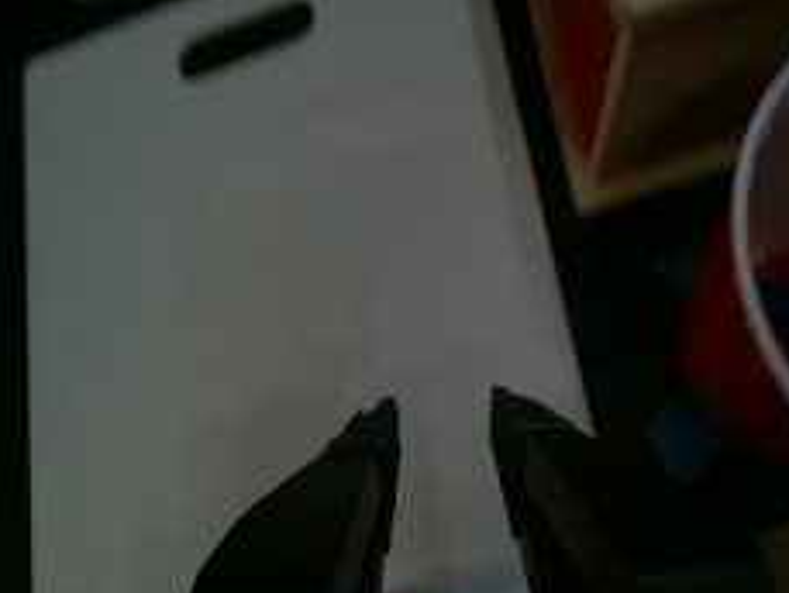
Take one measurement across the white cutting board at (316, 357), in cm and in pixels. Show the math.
True size ≈ 27.1 cm
Edge pixels: (33, 362), (574, 353)
Apparent size = √((574 − 33)² + (362 − 353)²) = 541 px
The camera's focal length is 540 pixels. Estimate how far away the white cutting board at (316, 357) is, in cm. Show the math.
Distance from the camera = focal length × true size / apparent size = 540 × 27.1 / 541 = 27.0 cm
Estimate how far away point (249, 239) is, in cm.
27.1
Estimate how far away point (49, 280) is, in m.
0.286
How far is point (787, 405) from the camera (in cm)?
13.7
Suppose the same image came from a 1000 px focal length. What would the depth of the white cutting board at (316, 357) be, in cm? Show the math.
Distance from the camera = focal length × true size / apparent size = 1000 × 27.1 / 541 = 50.1 cm
